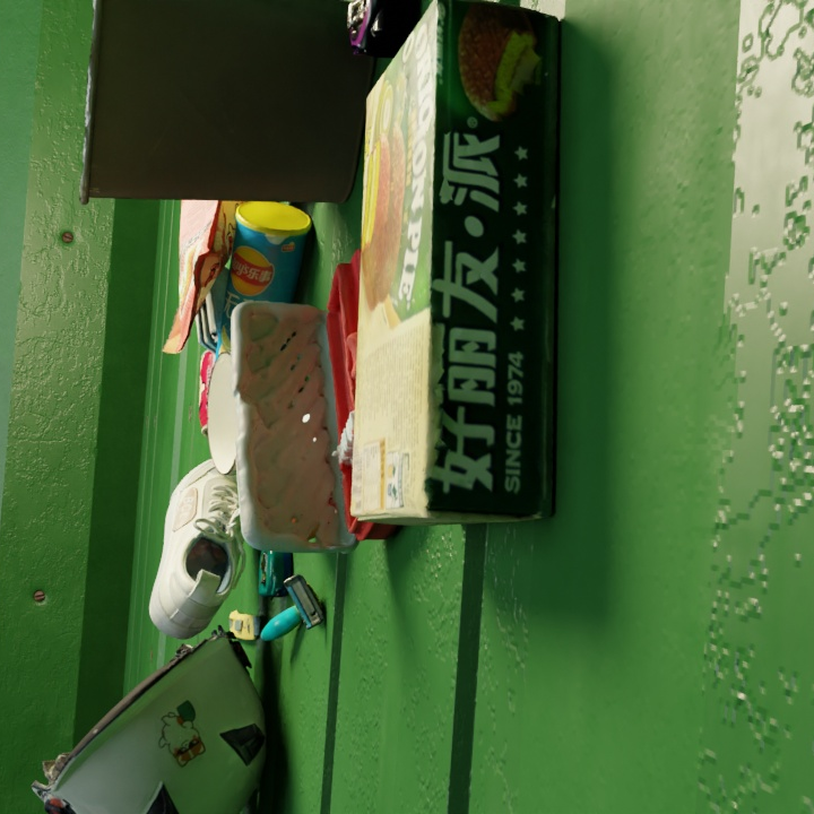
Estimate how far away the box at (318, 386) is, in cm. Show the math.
Edge pixels: (286, 303), (320, 552)
Physical span parallel to the image plane ~ 16.7 cm
Span in the image = sqrt((320 - 286)**2 + (552 - 303)**2) = 251 px
Focal length ~ 1040 px
Depth = focal length * physical span / span in the image = 1040 * 16.7 / 251 = 69.2 cm
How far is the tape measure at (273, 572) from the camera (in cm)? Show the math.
Edge pixels: (269, 551), (269, 598)
Physical span parallel to the image plane ~ 4.4 cm
Span in the image = 598 - 551 = 47 px
Depth = focal length * physical span / span in the image = 1040 * 4.4 / 47 = 97.4 cm
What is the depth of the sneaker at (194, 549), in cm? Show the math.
Edge pixels: (212, 459), (178, 639)
Physical span parallel to the image plane ~ 18.9 cm
Span in the image = sqrt((212 - 178)**2 + (639 - 459)**2) = 183 px
Depth = focal length * physical span / span in the image = 1040 * 18.9 / 183 = 107.4 cm
